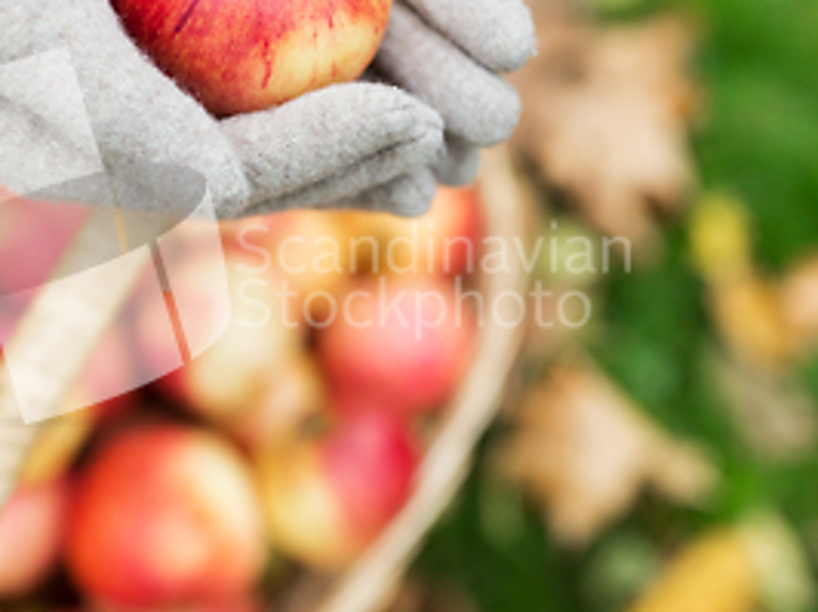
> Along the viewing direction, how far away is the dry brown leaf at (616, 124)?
Roughly 610mm from the viewpoint.
